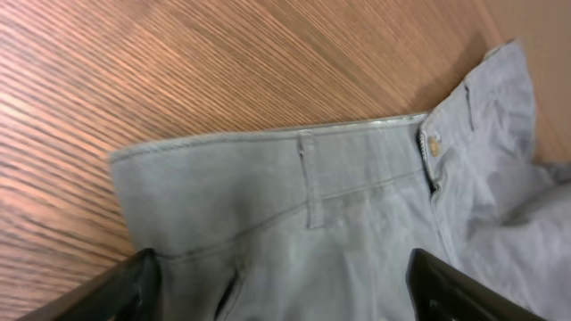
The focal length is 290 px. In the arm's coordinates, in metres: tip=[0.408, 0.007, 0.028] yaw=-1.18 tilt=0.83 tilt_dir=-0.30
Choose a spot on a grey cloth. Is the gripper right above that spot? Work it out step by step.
Grey cloth: pixel (284, 217)
Going straight down, the gripper lands at: (236, 248)
Offset right in the picture ~ 0.024 m
Offset up in the picture ~ 0.014 m
Picture right, in the arm's axes = (cos(yaw), sin(yaw)) = (cos(-1.18), sin(-1.18)) = (0.381, -0.925)
Picture up, in the arm's axes = (-sin(yaw), cos(yaw)) = (0.925, 0.381)
Move = offset right * picture right + offset up * picture up = 0.024 * (0.381, -0.925) + 0.014 * (0.925, 0.381) = (0.022, -0.017) m
New position = tip + move = (0.408, 0.007) + (0.022, -0.017) = (0.430, -0.010) m
Length of the move = sqrt(0.022**2 + (-0.017)**2) = 0.028 m
Lined up (within 0.02 m)? 0.028 >= 0.02, so no
